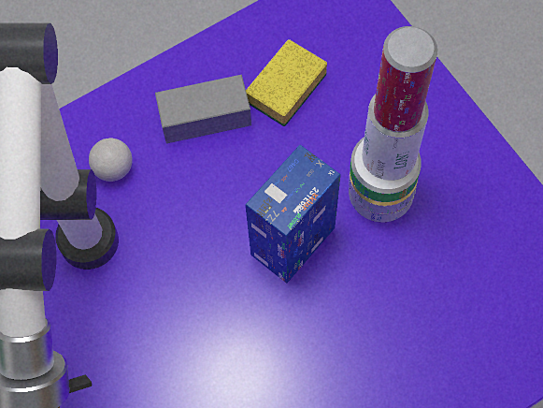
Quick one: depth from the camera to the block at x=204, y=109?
About 1298 mm from the camera.
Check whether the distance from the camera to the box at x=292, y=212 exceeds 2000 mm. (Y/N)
N
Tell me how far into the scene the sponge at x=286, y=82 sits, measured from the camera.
It's 1329 mm away.
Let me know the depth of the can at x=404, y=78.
It's about 971 mm away.
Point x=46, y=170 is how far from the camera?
1060 mm from the camera.
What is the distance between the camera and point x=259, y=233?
About 1165 mm from the camera.
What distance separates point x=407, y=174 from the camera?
Around 1186 mm.
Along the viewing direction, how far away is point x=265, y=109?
Roughly 1329 mm.
